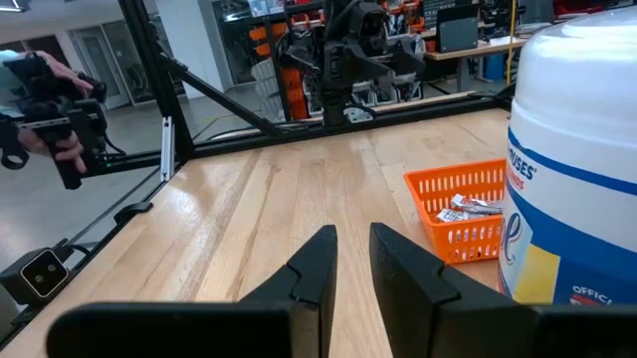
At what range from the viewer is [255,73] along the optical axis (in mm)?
3053

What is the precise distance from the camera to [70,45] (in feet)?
14.215

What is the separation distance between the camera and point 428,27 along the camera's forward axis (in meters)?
2.245

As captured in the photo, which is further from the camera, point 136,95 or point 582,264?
point 136,95

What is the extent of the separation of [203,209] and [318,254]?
47.4 centimetres

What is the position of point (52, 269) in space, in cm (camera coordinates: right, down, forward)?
(-31.4, 10.6, 37.7)

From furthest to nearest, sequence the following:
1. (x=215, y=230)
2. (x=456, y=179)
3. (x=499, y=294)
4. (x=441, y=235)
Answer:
(x=215, y=230) → (x=456, y=179) → (x=441, y=235) → (x=499, y=294)

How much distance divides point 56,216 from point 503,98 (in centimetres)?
335.6

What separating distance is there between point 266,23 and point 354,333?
10.170ft

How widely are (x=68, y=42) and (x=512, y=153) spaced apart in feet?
18.839

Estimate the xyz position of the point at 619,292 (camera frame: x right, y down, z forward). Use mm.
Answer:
(101, 38, 107)

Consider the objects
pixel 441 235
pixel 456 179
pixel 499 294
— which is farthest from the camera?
pixel 456 179

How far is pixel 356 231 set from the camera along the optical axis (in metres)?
0.389

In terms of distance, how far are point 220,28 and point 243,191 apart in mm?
4515

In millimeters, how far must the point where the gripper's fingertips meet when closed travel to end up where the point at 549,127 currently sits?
79

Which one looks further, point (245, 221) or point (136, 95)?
point (136, 95)

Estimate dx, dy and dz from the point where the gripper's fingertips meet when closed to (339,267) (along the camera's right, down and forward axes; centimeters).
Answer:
(1.2, 7.2, 22.9)

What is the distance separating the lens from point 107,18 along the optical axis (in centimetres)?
428.4

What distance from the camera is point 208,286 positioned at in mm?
344

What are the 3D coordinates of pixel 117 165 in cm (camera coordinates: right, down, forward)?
(-49.3, -3.7, 78.8)

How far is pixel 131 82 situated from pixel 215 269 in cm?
518.1

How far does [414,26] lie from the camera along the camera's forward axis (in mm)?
2225

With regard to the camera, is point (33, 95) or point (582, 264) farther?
point (33, 95)

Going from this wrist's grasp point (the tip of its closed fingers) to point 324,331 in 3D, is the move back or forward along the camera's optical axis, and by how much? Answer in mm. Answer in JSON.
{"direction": "back", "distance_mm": 44}

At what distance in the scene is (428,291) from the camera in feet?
0.203

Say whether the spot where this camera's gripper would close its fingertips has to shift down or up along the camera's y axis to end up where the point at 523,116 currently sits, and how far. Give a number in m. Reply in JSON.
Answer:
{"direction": "up", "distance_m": 0.043}

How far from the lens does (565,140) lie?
107mm
